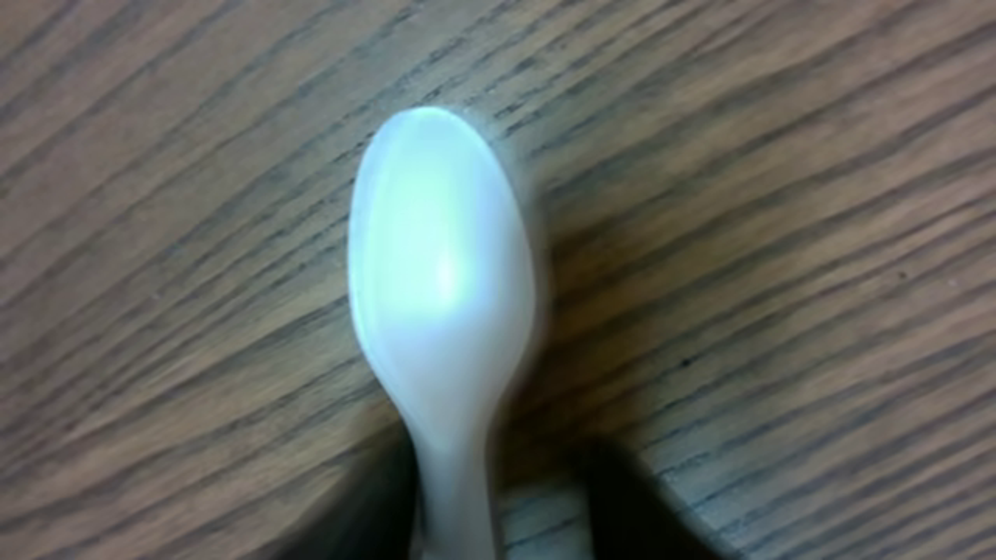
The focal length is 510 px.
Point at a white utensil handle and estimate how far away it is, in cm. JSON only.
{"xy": [452, 467], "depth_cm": 9.0}
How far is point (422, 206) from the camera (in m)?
0.088
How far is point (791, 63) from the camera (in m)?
0.089
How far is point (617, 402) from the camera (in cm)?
9.7
